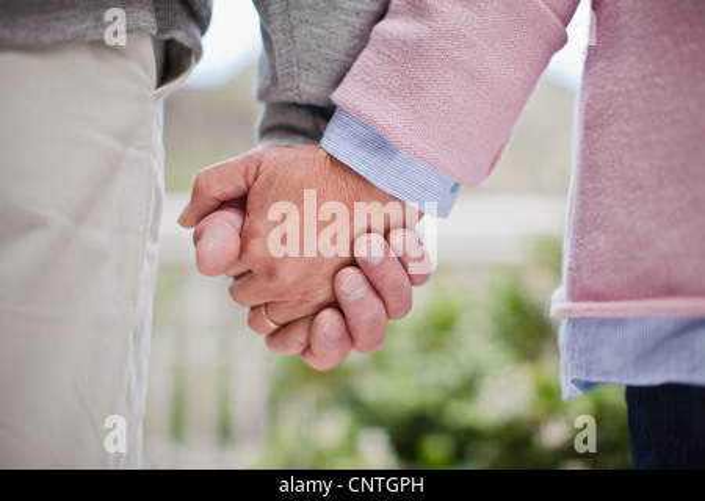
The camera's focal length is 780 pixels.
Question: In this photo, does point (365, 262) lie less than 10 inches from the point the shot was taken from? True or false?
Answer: false

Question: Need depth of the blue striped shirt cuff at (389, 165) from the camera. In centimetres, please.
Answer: 51.9 centimetres

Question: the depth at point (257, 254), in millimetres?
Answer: 550 millimetres

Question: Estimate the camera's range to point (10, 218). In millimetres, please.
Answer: 462 millimetres

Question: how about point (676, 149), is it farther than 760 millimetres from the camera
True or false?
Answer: false

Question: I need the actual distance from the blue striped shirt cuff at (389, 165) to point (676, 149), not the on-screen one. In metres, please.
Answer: 0.184 metres

